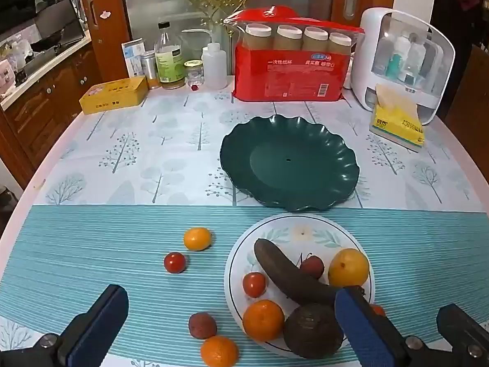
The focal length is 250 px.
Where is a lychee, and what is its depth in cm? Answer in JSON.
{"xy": [202, 325], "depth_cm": 25.1}
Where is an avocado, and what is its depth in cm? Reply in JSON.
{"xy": [313, 331], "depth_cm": 21.5}
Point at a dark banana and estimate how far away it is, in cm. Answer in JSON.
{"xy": [288, 271], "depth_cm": 28.3}
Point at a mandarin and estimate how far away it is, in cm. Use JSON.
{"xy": [263, 319], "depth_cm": 24.5}
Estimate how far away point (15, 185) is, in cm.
102.8
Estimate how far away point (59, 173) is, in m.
0.45
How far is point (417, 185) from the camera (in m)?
0.40
